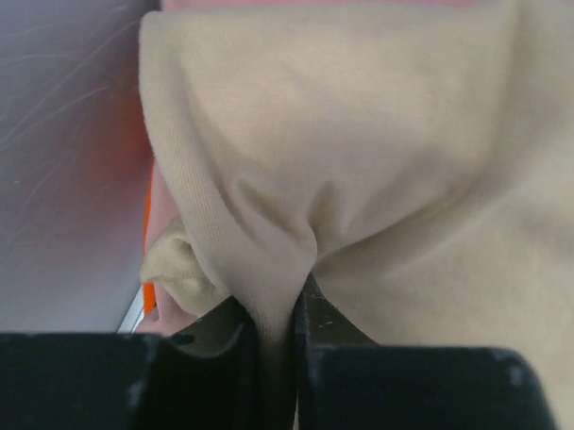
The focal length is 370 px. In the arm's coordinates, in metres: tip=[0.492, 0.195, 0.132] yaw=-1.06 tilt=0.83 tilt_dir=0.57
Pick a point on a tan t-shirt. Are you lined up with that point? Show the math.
Tan t-shirt: pixel (378, 141)
Spot straight below the gripper: (286, 272)
Error right in the picture ≈ 0.034 m
Error up in the picture ≈ 0.051 m
Picture right, in the arm's axes = (cos(yaw), sin(yaw)) = (cos(-1.06), sin(-1.06)) = (0.489, -0.872)
Picture up, in the arm's axes = (-sin(yaw), cos(yaw)) = (0.872, 0.489)
Move = error right × picture right + error up × picture up = 0.034 × (0.489, -0.872) + 0.051 × (0.872, 0.489) = (0.061, -0.005) m
New position = tip + move = (0.492, 0.195) + (0.061, -0.005) = (0.553, 0.190) m
Distance to move = √(0.061² + (-0.005)²) = 0.061 m
Lined up (within 0.02 m)? 0.061 ≥ 0.02, so no
